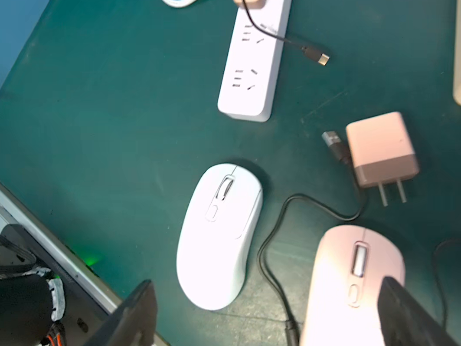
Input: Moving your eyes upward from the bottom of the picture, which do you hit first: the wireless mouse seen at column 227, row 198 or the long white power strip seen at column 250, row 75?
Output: the wireless mouse
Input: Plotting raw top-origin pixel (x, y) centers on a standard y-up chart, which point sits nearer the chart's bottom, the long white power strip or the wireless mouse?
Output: the long white power strip
